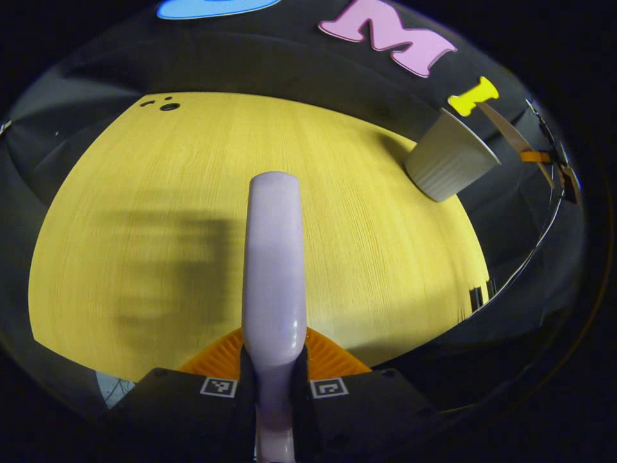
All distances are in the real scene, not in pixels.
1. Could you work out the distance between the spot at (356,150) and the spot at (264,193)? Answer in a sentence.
A string stretched from the spot at (356,150) to the spot at (264,193) would measure 36.9 cm.
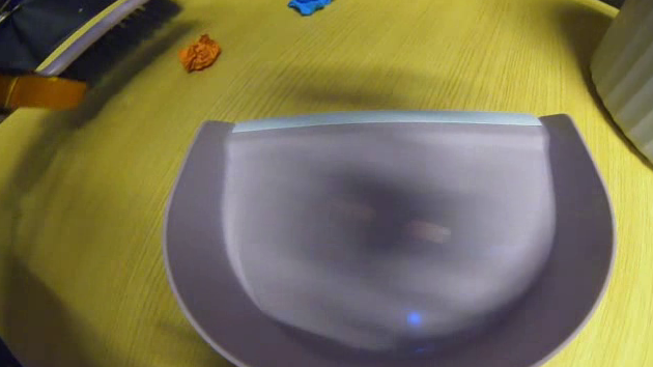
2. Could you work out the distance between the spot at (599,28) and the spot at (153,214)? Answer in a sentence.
A string stretched from the spot at (599,28) to the spot at (153,214) would measure 47.9 cm.
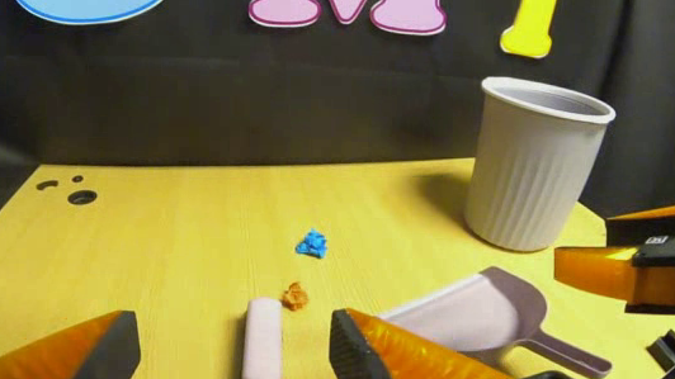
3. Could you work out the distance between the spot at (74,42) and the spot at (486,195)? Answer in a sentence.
A string stretched from the spot at (74,42) to the spot at (486,195) would measure 70.9 cm.
